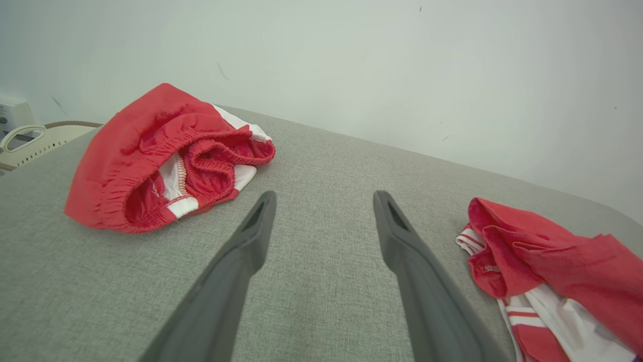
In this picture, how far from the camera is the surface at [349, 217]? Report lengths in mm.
Approximately 235 millimetres.
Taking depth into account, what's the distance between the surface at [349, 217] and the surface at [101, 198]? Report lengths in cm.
Roughly 19.2 centimetres.
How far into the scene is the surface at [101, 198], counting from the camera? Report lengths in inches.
Estimated at 6.2 inches.
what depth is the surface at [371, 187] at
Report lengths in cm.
It's 28.7 centimetres away.
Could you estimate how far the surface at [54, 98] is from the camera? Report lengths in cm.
It's 59.0 centimetres away.
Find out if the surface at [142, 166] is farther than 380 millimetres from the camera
no
